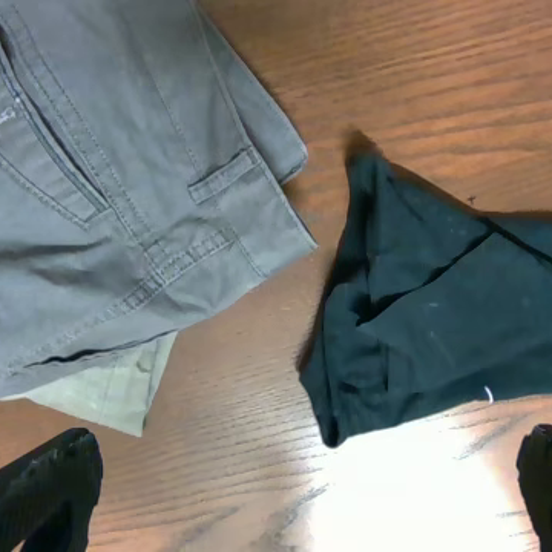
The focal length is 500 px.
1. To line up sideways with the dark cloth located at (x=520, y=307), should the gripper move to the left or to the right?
right
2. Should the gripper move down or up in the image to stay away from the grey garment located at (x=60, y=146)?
down
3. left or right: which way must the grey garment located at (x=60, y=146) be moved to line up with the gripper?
right
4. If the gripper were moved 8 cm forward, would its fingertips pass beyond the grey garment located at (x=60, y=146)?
no
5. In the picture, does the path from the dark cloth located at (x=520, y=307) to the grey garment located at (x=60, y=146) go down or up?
up
